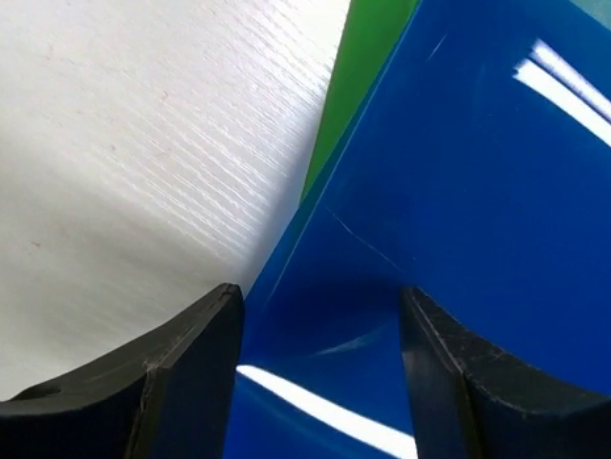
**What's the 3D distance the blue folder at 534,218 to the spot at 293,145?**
3.0 inches.

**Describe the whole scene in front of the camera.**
A shiny, dark blue plastic sheet or folder fills much of the view, with something bright green showing from beneath its edge. It lies on a pale, lightly grained surface. Two black gripper fingers reach in from the bottom of the picture.

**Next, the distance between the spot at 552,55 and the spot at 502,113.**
0.8 inches.

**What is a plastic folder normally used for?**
Holding loose papers

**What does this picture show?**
It shows two black gripper fingers over a glossy blue folder-like item, with a green one partly under it, on a pale surface.

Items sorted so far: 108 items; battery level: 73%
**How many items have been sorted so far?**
So far, 108 items have been sorted.

